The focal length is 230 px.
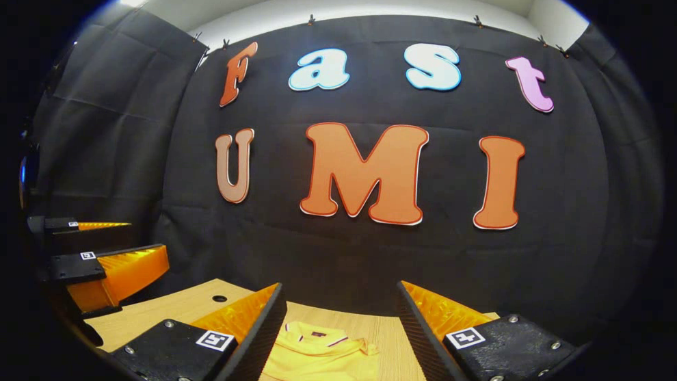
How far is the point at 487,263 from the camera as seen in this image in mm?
494

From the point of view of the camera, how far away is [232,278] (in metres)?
0.731

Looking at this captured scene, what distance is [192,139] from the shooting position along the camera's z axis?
80.9 centimetres

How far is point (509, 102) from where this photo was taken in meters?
0.501

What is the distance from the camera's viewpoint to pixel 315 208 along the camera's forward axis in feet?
2.145

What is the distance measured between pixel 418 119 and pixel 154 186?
110.9 centimetres

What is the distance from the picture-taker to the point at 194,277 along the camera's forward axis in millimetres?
753

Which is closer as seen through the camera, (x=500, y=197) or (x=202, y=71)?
(x=500, y=197)

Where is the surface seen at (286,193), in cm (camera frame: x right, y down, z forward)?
(-16.8, 1.0, 68.8)

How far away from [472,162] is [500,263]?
349 millimetres

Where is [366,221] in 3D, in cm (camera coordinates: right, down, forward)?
(7.9, 9.9, 61.3)

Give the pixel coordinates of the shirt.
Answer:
[325,366]

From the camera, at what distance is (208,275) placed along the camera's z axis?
0.752 metres

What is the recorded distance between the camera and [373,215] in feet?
1.984

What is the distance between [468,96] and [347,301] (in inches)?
33.03

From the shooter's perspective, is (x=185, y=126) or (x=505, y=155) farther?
(x=185, y=126)

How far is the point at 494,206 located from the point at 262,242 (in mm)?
746

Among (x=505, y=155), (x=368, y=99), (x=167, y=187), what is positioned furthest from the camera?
(x=167, y=187)
